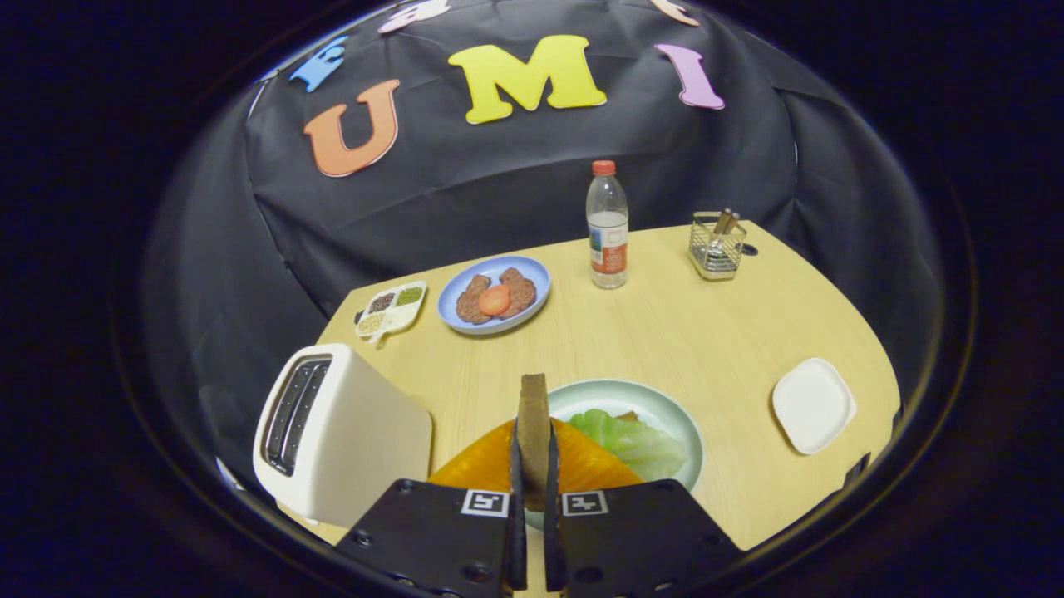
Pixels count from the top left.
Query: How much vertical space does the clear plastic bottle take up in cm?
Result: About 22.8 cm.
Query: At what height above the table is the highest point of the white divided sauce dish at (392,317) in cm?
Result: About 2.1 cm.
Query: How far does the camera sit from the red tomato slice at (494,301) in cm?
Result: About 43.8 cm.
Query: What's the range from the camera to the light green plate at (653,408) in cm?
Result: About 24.7 cm.
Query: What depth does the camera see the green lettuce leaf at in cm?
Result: About 19.4 cm.
